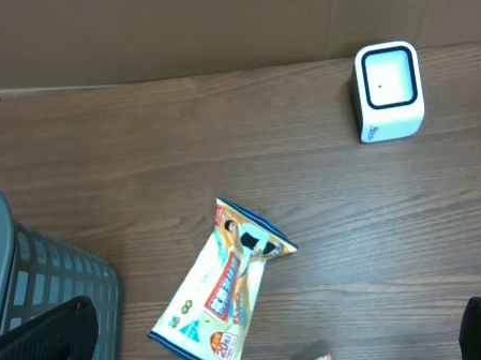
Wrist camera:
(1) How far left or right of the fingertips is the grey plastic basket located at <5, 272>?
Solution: 7.5 inches to the left
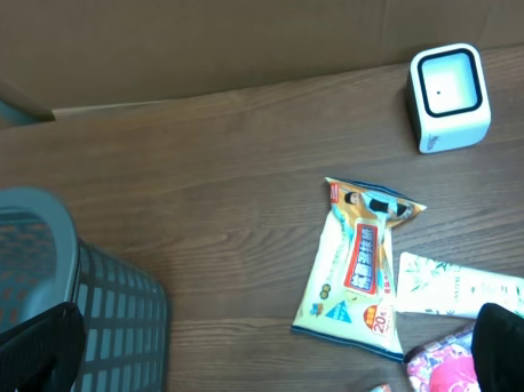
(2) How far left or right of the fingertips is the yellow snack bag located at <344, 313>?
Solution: 3.6 inches to the right
